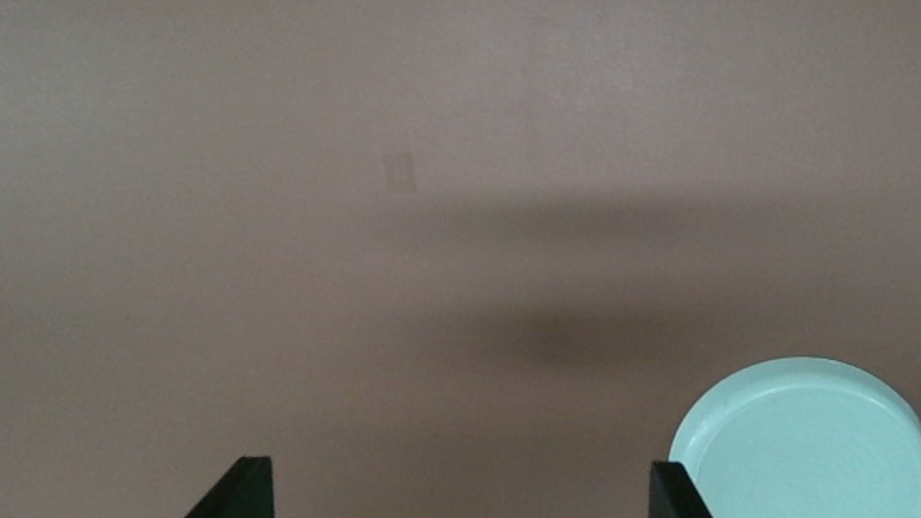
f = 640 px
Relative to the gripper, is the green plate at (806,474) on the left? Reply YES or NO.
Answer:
NO
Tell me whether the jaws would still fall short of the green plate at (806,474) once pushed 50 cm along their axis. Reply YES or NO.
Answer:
NO
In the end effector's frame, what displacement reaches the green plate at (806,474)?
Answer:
21.8 cm right, 12.6 cm down, 26.0 cm forward
